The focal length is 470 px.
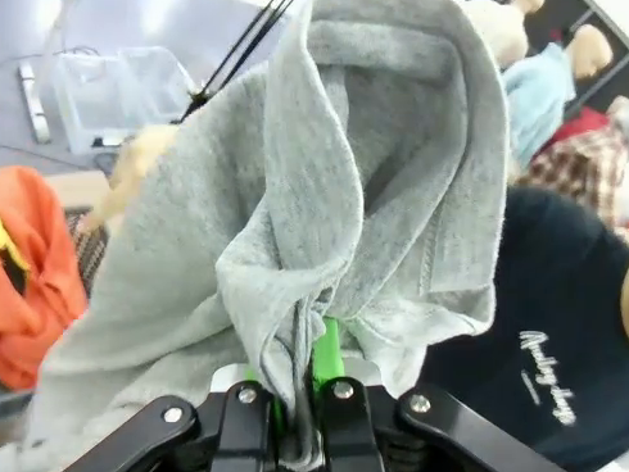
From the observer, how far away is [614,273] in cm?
48.7

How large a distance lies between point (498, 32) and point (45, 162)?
2.380 m

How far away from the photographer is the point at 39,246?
1.452 ft

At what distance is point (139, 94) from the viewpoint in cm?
211.4

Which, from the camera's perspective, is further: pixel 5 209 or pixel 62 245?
pixel 62 245

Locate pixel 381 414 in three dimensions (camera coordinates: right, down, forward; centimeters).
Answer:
(1.5, 4.1, 10.0)

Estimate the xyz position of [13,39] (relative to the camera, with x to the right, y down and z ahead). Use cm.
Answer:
(-155.9, -101.8, 191.8)

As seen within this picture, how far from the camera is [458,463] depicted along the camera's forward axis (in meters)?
0.085

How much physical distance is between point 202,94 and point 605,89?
4.004 metres

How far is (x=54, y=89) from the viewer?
1.912 meters

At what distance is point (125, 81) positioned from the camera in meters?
2.135

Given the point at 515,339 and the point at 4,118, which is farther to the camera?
the point at 4,118

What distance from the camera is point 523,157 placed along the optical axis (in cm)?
164.1

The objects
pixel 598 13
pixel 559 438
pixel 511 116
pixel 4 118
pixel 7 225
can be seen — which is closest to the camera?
pixel 7 225

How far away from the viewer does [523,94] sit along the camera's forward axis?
4.925 ft

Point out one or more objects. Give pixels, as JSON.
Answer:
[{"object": "light grey sweatshirt", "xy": [361, 167]}]

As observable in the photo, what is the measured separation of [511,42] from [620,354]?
2328 millimetres

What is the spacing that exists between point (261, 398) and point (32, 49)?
2.558 m
